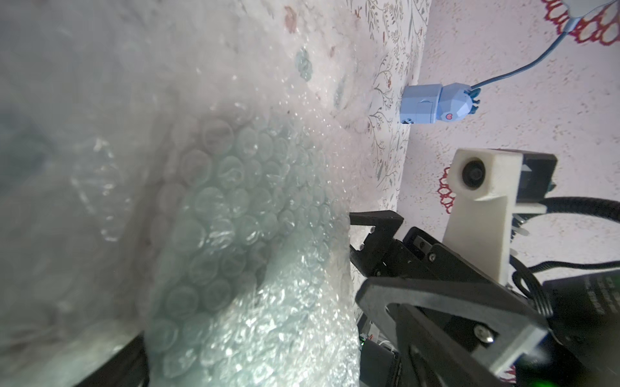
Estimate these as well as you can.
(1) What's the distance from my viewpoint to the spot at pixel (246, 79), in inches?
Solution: 3.8 in
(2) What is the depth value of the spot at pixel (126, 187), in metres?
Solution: 0.066 m
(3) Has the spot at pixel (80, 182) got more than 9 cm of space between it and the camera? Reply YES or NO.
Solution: NO
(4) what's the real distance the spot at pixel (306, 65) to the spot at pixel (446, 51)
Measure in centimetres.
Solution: 51.6 cm
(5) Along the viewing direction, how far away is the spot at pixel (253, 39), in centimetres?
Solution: 9.8 cm
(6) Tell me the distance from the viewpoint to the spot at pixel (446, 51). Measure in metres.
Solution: 0.475 m
